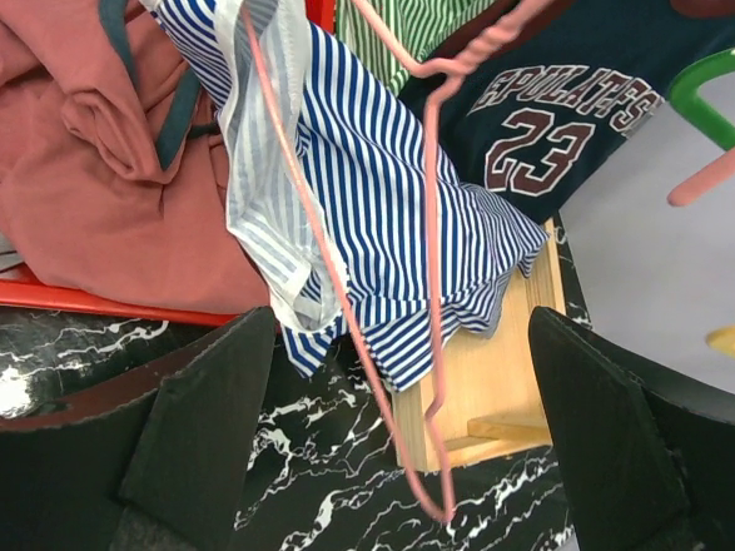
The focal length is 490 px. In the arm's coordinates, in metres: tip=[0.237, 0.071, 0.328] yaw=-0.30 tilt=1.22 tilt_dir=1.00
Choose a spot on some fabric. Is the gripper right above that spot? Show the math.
Fabric: at (530, 125)
Spot straight below the gripper: (175, 361)
Gap right in the image ~ 0.295 m
Gap up in the image ~ 0.246 m
Image right, in the arm's axes = (cos(yaw), sin(yaw)) = (cos(-0.30), sin(-0.30)) = (0.955, -0.296)
Image up, in the arm's axes = (-sin(yaw), cos(yaw)) = (0.296, 0.955)
Move = gap right * image right + gap up * image up = 0.295 * (0.955, -0.296) + 0.246 * (0.296, 0.955) = (0.355, 0.148) m
Target = tip + move = (0.237, 0.071) + (0.355, 0.148) = (0.592, 0.219) m
Distance to move = sqrt(0.355**2 + 0.148**2) = 0.385 m
Lined up (within 0.02 m)? 0.385 >= 0.02, so no
